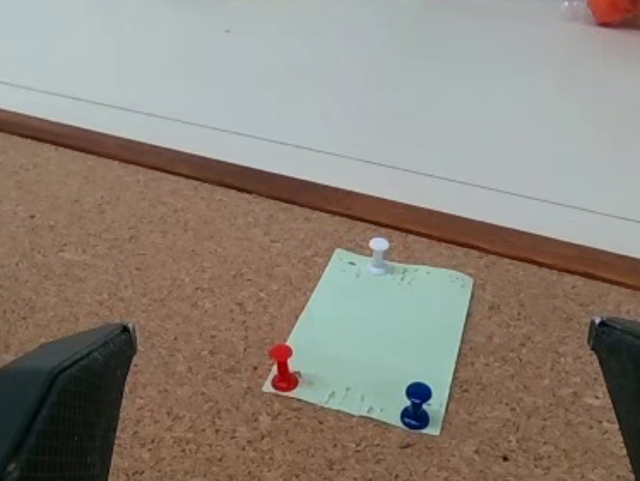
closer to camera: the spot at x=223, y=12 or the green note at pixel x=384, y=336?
the green note at pixel x=384, y=336
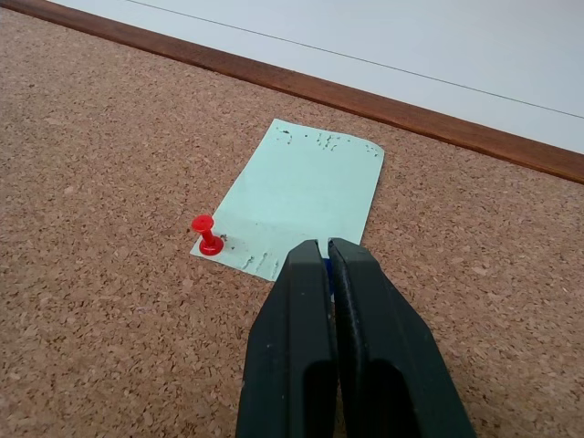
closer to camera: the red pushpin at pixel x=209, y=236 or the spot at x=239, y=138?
the red pushpin at pixel x=209, y=236
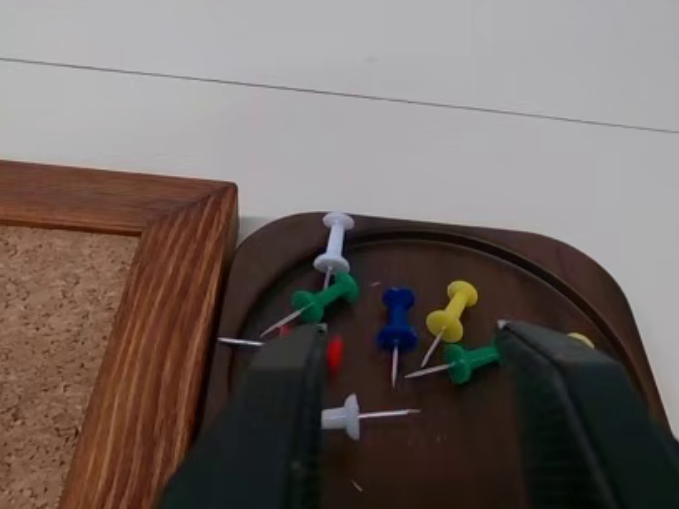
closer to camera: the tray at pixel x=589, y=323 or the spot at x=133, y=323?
the spot at x=133, y=323
